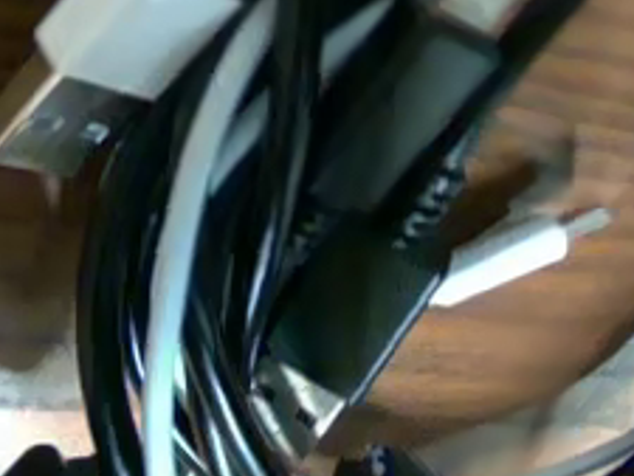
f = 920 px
**Depth to the spot at [463, 395], please. Answer in mm. Answer in a sentence.**
In camera coordinates, the spot at [463, 395] has a depth of 138 mm.

**Judging by depth only, is the spot at [277, 18] nearer to the viewer than the spot at [525, 221]? Yes or no?**
yes

**Camera distance of the spot at [381, 153] (mm)? Tell me briefly.**
The spot at [381, 153] is at a depth of 91 mm.

**Which is nearest the camera out of the spot at [480, 266] and the spot at [119, 77]? Answer in a sentence.**
Of the spot at [480, 266] and the spot at [119, 77], nearest the camera position is the spot at [119, 77].

**How far off is the spot at [373, 192] from whoever took this picture (mm)? Answer in a sentence.**
Measured from the camera, the spot at [373, 192] is 92 mm away.

**Please estimate how far the spot at [463, 395] lies from the spot at [277, 18]. Answer in mm. Answer in a sentence.**
A straight line from the spot at [463, 395] to the spot at [277, 18] would be 75 mm long.

**distance from the spot at [381, 153] to the spot at [373, 192] (mm)? Answer in a sentence.**
Going straight from the spot at [381, 153] to the spot at [373, 192] covers 4 mm.

**Judging from the image, how far is the spot at [480, 266] from the spot at [525, 221] (mm)? Answer in a sentence.**
The spot at [480, 266] and the spot at [525, 221] sit about 10 mm from each other.

